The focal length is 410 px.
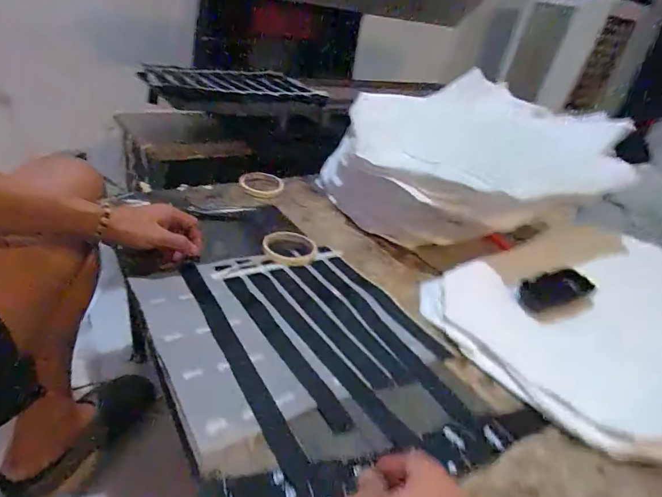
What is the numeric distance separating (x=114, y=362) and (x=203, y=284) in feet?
1.510

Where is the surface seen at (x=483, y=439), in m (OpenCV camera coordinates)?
(0.149, 0.188, 0.417)

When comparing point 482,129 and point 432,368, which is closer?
point 432,368

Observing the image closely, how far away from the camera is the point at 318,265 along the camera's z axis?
634 millimetres

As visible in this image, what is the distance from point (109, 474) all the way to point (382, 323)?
1.764 ft

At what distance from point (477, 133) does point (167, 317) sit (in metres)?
0.851

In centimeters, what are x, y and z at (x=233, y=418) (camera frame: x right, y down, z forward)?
(-9.1, 15.7, 36.8)

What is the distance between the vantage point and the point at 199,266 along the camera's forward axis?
1.836ft

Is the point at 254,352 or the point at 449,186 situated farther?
the point at 449,186

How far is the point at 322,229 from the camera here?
2.524 feet

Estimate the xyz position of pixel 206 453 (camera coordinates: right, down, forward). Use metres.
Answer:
(-0.105, 0.173, 0.334)

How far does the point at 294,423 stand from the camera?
383 millimetres

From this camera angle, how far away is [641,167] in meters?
2.251

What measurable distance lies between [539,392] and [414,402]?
0.461 ft

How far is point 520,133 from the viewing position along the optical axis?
0.948 meters

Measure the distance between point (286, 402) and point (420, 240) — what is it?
42.5 cm

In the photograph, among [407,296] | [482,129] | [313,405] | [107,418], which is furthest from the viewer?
[482,129]

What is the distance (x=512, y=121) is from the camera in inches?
37.68

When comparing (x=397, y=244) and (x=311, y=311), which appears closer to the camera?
(x=311, y=311)

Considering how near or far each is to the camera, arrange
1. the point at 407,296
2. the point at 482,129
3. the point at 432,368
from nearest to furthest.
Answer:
the point at 432,368, the point at 407,296, the point at 482,129

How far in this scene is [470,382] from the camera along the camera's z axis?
48.9cm

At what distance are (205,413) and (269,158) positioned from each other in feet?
2.603

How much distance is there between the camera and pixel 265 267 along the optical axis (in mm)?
601
